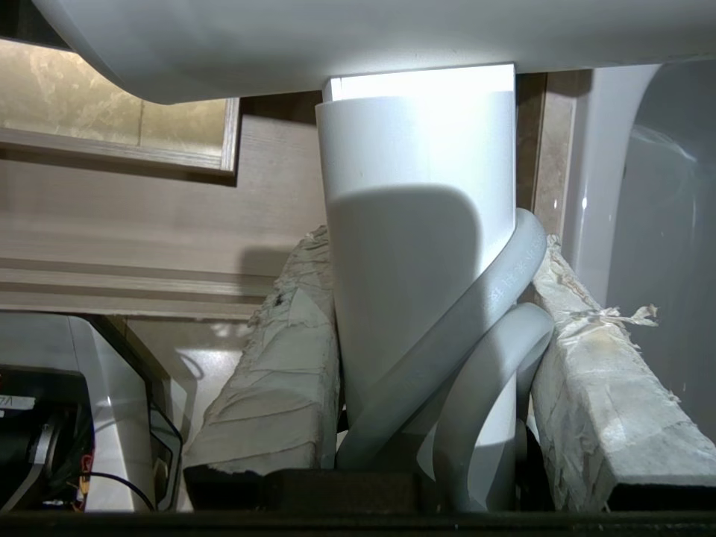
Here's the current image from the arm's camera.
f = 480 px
- depth reading for the spot at x=590, y=200: 61.7 centimetres
- distance from camera to the spot at x=162, y=307: 64.8 centimetres
- the spot at x=647, y=214 depth estimate: 104.1 centimetres
- the spot at x=678, y=302 depth from viewpoint: 107.5 centimetres
